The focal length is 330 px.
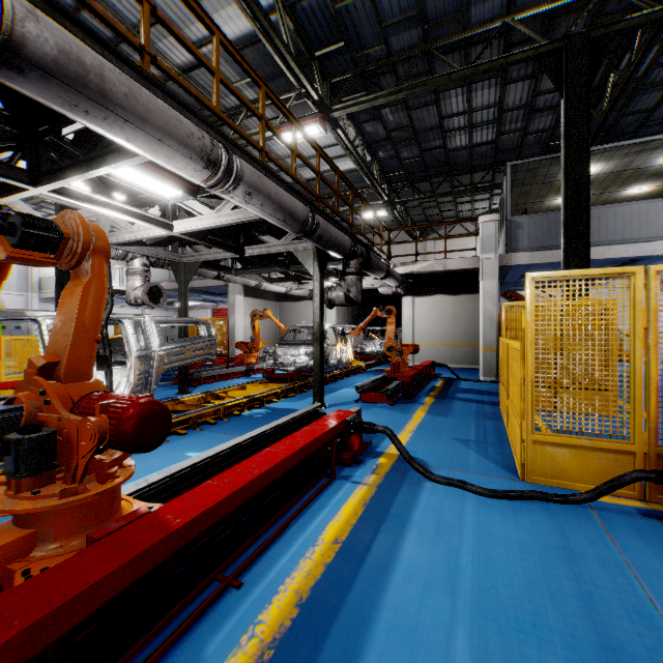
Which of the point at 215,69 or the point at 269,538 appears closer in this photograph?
the point at 269,538

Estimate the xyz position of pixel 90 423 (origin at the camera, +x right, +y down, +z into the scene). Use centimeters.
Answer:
(-127, 48, 175)

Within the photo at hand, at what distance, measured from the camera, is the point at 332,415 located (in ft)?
13.0

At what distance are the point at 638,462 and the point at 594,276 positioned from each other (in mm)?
1848

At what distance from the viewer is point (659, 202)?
371 inches

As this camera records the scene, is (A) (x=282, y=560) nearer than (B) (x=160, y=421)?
No

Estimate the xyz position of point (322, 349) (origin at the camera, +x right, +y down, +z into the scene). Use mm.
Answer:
(-186, 383, 7000)

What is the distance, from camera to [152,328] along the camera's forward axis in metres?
4.72

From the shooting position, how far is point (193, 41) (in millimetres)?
8656

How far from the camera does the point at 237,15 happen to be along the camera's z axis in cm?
793

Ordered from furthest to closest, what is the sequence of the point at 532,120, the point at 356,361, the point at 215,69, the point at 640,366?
1. the point at 356,361
2. the point at 532,120
3. the point at 215,69
4. the point at 640,366

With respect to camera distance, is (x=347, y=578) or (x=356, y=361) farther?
(x=356, y=361)

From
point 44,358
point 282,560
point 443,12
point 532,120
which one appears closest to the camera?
point 44,358

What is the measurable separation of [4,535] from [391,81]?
12468 millimetres

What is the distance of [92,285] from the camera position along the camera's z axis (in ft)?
7.43

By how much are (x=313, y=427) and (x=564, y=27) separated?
11486mm

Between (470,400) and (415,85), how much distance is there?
27.1 ft

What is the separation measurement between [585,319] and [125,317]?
815 centimetres

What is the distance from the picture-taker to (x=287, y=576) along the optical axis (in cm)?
219

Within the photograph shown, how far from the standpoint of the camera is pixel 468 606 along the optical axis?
6.41 feet

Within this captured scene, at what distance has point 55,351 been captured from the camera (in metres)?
2.19

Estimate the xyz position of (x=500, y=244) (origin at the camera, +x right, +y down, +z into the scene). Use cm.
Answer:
(679, -347, 1329)

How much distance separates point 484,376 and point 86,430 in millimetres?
11165
